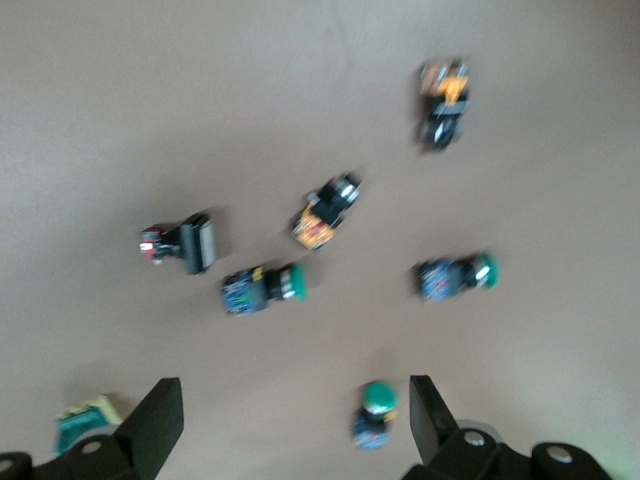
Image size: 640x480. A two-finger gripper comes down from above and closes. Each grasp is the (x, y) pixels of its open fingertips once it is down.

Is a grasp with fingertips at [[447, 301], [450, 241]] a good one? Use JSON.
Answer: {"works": true}

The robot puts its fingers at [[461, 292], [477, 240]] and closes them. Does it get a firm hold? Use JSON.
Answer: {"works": true}

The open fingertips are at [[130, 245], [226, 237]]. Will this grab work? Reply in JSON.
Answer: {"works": true}

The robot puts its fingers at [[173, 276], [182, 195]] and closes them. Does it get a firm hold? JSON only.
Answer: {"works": true}

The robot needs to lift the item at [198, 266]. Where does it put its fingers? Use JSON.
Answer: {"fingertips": [[138, 251], [221, 231]]}

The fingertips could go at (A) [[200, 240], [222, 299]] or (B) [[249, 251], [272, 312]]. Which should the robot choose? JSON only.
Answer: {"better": "B", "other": "finger_hits_object"}

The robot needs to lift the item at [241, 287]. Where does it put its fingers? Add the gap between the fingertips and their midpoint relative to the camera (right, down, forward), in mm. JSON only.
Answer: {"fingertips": [[256, 256], [272, 306]], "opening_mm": 58, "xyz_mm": [-58, 41, 392]}

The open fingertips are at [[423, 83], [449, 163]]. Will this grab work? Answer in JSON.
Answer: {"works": false, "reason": "finger_hits_object"}

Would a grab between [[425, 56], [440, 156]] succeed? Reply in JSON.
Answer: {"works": true}

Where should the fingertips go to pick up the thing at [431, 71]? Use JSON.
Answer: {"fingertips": [[404, 103], [473, 102]]}

